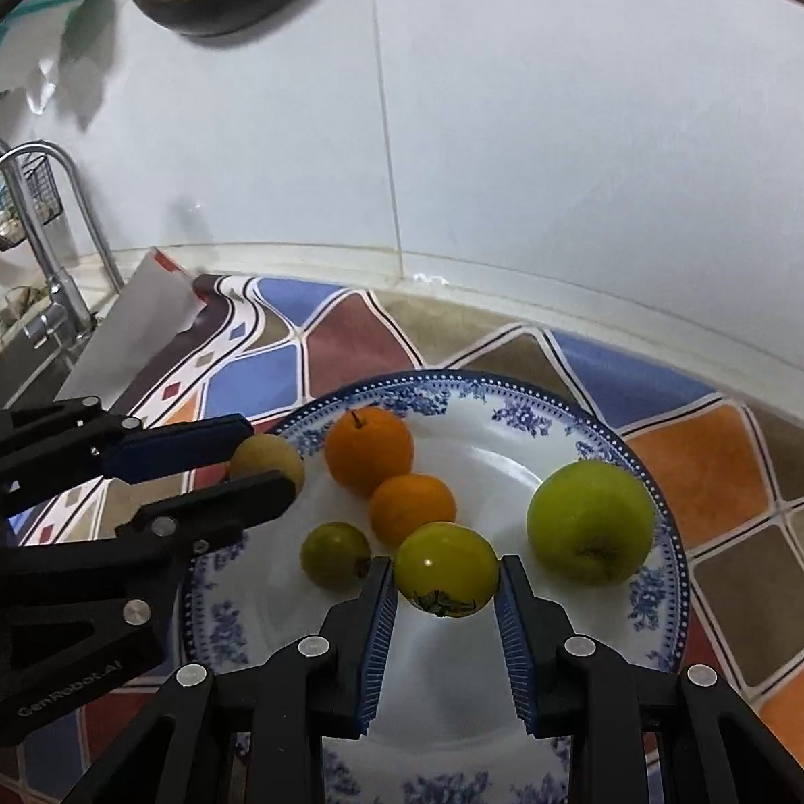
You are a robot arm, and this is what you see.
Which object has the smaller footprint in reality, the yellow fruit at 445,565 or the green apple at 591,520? the yellow fruit
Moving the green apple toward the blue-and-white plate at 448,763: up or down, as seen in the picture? down
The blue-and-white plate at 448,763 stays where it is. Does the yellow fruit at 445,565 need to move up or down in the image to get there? down
